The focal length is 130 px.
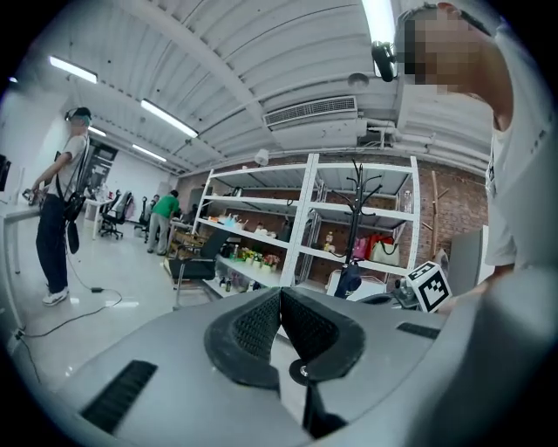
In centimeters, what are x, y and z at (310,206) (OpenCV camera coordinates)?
(29.1, -14.2, 123.8)

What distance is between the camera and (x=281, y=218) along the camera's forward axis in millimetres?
2156

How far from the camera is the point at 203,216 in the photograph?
2.411 m

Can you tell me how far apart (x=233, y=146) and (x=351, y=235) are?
3.343 m

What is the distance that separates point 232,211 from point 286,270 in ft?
6.509

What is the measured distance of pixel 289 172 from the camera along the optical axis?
1.610 m

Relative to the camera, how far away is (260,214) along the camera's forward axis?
2.378m

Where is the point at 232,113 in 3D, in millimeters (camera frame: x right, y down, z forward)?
(-869, -1944, 1919)

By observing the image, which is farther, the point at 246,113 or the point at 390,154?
the point at 246,113

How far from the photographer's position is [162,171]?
443.9 cm

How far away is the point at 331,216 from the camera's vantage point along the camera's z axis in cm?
150.2

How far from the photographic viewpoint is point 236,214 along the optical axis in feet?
8.716

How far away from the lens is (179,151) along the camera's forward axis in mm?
3456

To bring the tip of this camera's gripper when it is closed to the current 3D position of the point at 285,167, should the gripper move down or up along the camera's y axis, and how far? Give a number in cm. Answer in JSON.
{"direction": "up", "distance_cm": 68.8}

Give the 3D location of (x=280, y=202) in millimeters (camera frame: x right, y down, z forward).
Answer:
(-1, -205, 1397)

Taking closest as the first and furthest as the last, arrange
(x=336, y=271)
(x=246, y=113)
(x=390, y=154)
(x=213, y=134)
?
1. (x=336, y=271)
2. (x=390, y=154)
3. (x=246, y=113)
4. (x=213, y=134)

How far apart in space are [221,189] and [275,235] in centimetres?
234.7

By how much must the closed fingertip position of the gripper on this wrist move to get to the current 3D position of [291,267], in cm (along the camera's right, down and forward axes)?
(9.7, 38.1, 108.3)

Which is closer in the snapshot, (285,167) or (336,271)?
(336,271)

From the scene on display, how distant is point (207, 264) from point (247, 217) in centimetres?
121.2

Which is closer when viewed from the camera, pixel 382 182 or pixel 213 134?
pixel 382 182

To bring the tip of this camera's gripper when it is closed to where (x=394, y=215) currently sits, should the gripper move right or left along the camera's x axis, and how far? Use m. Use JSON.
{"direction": "right", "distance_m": 0.904}

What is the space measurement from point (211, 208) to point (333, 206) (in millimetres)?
2977

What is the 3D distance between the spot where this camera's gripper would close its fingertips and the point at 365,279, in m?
1.206

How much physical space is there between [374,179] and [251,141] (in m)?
2.591

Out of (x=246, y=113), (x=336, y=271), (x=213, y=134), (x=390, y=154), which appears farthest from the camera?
(x=213, y=134)

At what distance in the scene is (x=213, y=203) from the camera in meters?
2.917
